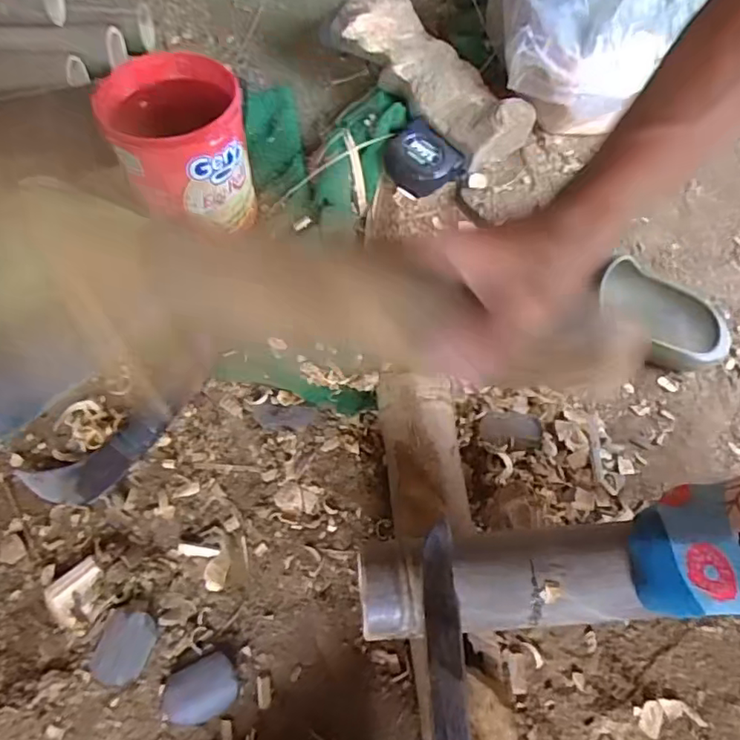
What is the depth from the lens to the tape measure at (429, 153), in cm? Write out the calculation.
Edge pixels: (408, 121), (459, 178)
True size across the view ≈ 9.7 cm
Size in pixels = √((459 - 408)² + (178 - 121)²) = 76 px
Focal length ≈ 560 px
Depth = focal length × true size / size in pixels = 560 × 9.7 / 76 = 71.5 cm
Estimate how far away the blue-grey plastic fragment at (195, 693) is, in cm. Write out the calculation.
Edge pixels: (161, 712), (236, 671)
True size across the view ≈ 6.9 cm
Size in pixels = √((236 - 161)² + (712 - 671)²) = 85 px
Depth = focal length × true size / size in pixels = 560 × 6.9 / 85 = 45.5 cm
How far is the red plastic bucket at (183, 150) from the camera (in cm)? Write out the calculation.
Edge pixels: (173, 52), (173, 214)
True size across the view ≈ 17.5 cm
Size in pixels = 214 - 52 = 162 px
Depth = focal length × true size / size in pixels = 560 × 17.5 / 162 = 60.5 cm
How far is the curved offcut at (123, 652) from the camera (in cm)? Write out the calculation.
Edge pixels: (139, 610), (107, 686)
True size across the view ≈ 6.8 cm
Size in pixels = √((139 - 107)² + (686 - 610)²) = 82 px
Depth = focal length × true size / size in pixels = 560 × 6.8 / 82 = 46.4 cm
